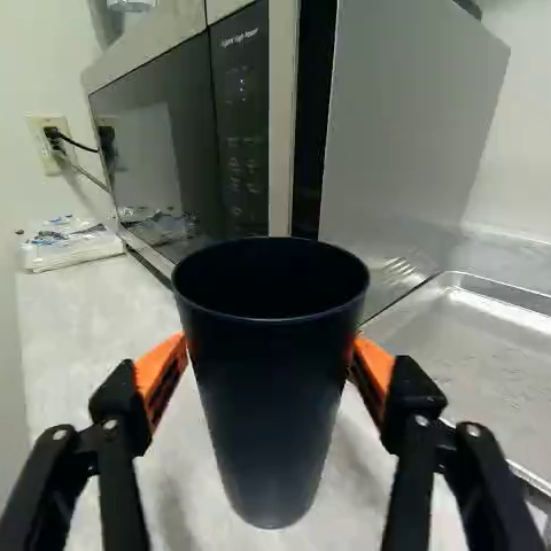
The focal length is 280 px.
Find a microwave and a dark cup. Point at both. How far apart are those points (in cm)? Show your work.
Microwave: at (247, 115), depth ≈ 18.0 cm
Dark cup: at (270, 307), depth ≈ 18.2 cm
Offset in the image plane ≈ 12.7 cm
Depth offset = 18.2 − 18.0 = 0.2 cm
Total distance = √(offset in the image plane² + depth offset²) = √(12.7² + 0.2²) = 12.7 cm
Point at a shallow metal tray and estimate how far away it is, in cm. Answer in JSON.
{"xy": [525, 362], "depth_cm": 29.8}
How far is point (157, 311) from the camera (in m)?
0.397
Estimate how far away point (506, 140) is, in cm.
39.6
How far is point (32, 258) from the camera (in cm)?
48.9
